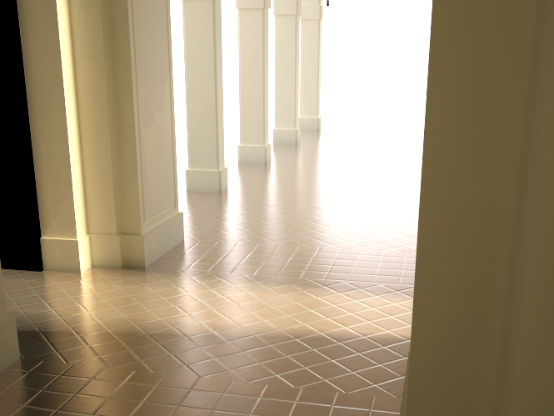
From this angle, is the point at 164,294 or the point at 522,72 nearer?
the point at 522,72

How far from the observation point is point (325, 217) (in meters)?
12.3

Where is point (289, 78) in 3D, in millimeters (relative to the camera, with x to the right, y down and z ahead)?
(342, -3660, 21532)

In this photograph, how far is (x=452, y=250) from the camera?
4.02 meters

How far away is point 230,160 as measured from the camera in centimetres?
1874

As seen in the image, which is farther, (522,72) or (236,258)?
(236,258)

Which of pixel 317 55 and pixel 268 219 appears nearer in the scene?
pixel 268 219

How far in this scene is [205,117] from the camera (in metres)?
14.3

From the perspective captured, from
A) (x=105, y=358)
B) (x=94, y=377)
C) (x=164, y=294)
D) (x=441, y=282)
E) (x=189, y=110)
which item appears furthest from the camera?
(x=189, y=110)

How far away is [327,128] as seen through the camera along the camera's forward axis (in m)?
26.0

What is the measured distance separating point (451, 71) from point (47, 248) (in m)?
6.71

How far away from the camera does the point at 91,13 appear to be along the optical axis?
8829 mm

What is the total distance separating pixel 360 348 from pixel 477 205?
3.19m

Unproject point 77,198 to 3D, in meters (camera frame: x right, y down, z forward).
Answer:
(-2.50, -0.11, 9.15)

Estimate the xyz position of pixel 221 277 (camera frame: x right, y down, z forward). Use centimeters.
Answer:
(-70, 86, 903)

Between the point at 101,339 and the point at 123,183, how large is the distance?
2.79m

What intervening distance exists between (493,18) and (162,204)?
689 centimetres

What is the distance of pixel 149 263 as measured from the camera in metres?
9.54

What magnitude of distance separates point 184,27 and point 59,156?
587 cm

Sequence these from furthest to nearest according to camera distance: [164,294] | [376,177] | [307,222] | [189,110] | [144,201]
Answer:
1. [376,177]
2. [189,110]
3. [307,222]
4. [144,201]
5. [164,294]

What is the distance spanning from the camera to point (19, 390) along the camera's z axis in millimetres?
5902

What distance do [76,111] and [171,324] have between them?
10.5ft

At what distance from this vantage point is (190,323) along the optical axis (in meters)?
7.44
